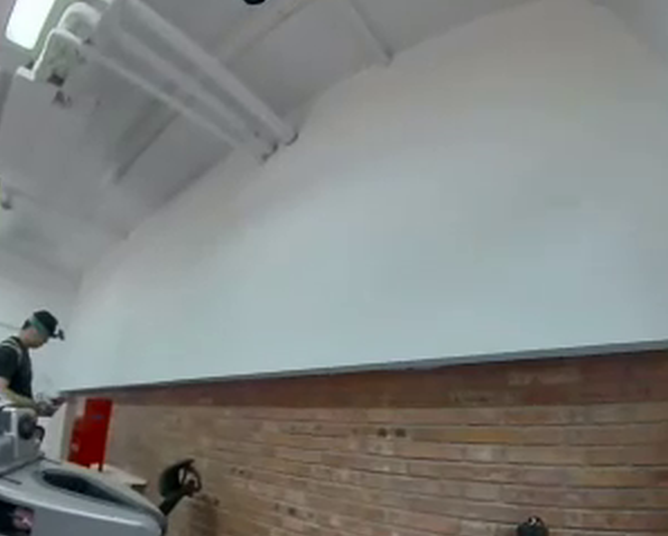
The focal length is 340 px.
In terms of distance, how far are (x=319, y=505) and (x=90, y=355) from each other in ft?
9.873

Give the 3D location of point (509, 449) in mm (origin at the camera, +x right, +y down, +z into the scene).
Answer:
(536, 492, 852)

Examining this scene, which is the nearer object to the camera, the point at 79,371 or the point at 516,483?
the point at 516,483

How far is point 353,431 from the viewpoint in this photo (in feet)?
3.777

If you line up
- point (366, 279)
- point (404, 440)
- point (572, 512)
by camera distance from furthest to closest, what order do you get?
point (366, 279), point (404, 440), point (572, 512)

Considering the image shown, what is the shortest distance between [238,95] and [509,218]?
59.65 inches

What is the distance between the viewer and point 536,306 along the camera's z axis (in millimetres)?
899

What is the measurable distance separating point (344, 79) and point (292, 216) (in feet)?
3.089

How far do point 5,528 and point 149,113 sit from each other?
2.705m

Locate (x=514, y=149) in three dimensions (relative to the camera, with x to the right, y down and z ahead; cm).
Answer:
(61.6, -43.4, 117.3)

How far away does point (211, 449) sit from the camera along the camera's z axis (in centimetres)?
152.7

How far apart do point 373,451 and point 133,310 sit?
2307mm

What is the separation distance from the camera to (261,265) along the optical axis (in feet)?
5.529

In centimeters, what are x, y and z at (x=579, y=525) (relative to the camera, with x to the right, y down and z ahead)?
(69.9, 62.1, 64.5)

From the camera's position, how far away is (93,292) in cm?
348.2

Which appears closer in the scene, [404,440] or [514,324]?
[514,324]

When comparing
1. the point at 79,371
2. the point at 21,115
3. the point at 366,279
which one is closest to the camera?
the point at 366,279

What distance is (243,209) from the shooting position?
202.8 centimetres

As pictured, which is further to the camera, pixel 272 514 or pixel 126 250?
pixel 126 250

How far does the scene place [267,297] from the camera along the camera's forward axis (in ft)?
5.095

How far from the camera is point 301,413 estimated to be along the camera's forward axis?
1.314 m

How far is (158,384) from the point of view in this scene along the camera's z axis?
1937 mm

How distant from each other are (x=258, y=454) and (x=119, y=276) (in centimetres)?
257.7
